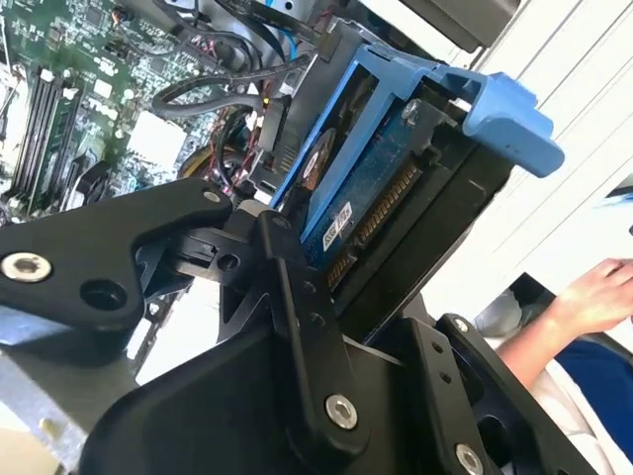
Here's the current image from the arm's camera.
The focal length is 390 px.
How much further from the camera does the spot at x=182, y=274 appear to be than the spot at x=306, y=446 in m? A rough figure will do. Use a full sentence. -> The distance from the camera to the spot at x=182, y=274 minus the distance to the spot at x=306, y=446 comes out to 0.04 meters.
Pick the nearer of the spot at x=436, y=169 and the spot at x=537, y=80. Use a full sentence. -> Of the spot at x=436, y=169 and the spot at x=537, y=80, the shallower in depth is the spot at x=436, y=169.
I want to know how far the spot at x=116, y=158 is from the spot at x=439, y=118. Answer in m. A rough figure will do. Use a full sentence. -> Taking depth into account, the spot at x=116, y=158 and the spot at x=439, y=118 are 0.38 meters apart.
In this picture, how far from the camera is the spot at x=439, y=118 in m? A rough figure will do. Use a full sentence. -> Looking through the camera, the spot at x=439, y=118 is about 0.09 meters away.
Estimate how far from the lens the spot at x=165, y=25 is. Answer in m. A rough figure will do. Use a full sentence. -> Measured from the camera, the spot at x=165, y=25 is 0.34 meters away.
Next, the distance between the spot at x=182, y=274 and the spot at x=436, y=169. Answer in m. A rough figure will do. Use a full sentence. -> The direct distance between the spot at x=182, y=274 and the spot at x=436, y=169 works out to 0.07 meters.
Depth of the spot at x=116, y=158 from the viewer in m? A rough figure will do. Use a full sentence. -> In this image, the depth of the spot at x=116, y=158 is roughly 0.39 meters.
